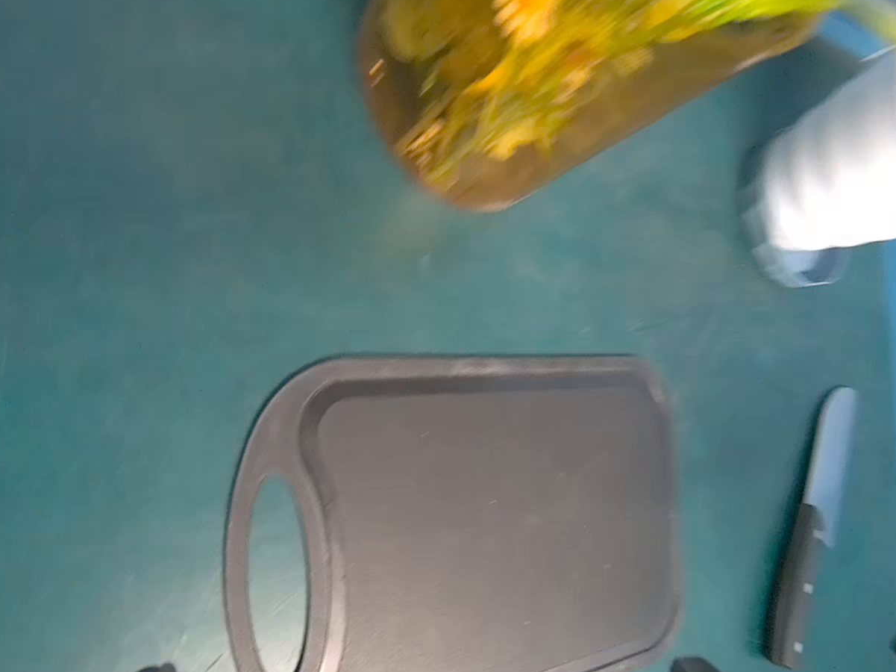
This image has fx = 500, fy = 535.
fingertip-to-black cutting board at pixel (x=482, y=476) lateral offset: right by 33 millimeters
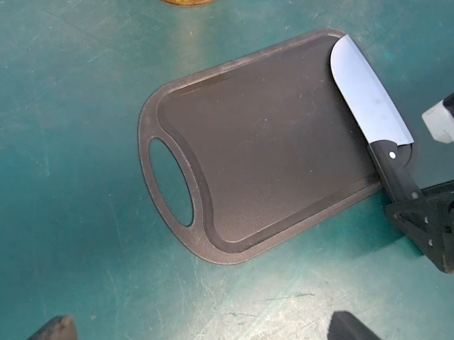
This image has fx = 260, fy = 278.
fingertip-to-knife at pixel (x=378, y=118) lateral offset: right by 208 millimeters
